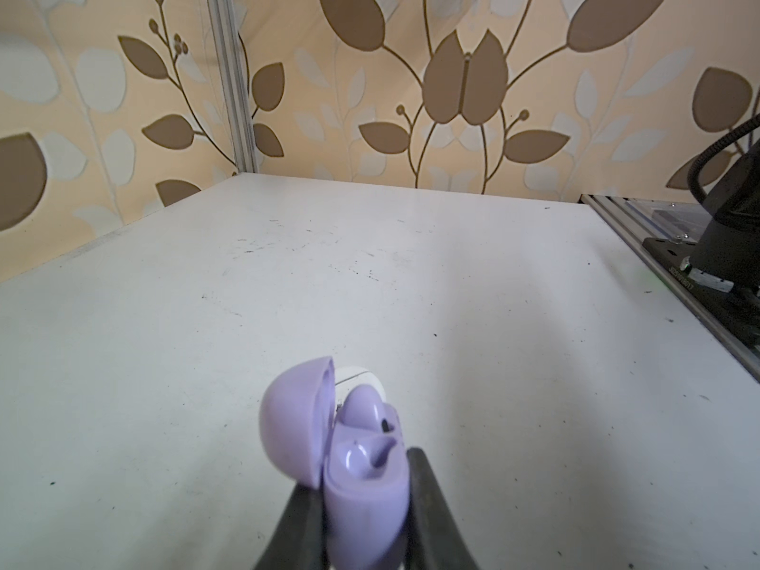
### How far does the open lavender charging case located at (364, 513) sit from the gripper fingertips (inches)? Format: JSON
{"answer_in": 1.1}

